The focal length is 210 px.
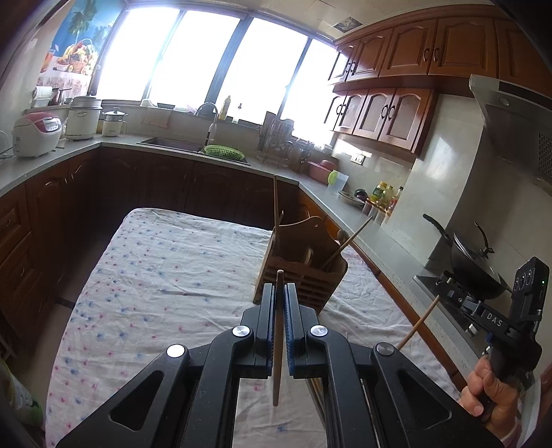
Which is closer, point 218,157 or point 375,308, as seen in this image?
point 375,308

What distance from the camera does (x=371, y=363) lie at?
0.206 feet

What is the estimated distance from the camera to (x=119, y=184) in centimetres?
121.5

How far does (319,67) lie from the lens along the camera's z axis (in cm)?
174.1

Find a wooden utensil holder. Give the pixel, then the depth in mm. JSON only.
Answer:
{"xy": [304, 265], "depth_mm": 405}

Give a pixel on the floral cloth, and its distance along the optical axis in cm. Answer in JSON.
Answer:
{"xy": [166, 276], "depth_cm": 41.4}

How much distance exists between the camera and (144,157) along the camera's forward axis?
46.78 inches

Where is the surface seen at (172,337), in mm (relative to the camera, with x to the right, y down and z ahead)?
(-177, 169, 300)

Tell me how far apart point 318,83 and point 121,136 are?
6.573 ft

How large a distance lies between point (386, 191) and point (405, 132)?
1.677 feet

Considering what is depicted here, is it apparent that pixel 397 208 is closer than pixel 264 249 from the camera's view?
No

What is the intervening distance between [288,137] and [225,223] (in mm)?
1464

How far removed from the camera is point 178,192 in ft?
4.529

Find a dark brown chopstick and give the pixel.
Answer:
(278, 345)

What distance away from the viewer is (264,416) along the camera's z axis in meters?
0.234

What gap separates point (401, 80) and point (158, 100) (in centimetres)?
206.0

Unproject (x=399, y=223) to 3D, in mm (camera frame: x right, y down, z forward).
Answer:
(707, -78, 1103)

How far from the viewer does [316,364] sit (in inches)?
2.61

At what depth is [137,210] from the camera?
1.905 feet

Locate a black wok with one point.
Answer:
(476, 265)

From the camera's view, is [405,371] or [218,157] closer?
[405,371]

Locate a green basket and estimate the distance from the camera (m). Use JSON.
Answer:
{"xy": [223, 152], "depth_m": 1.452}
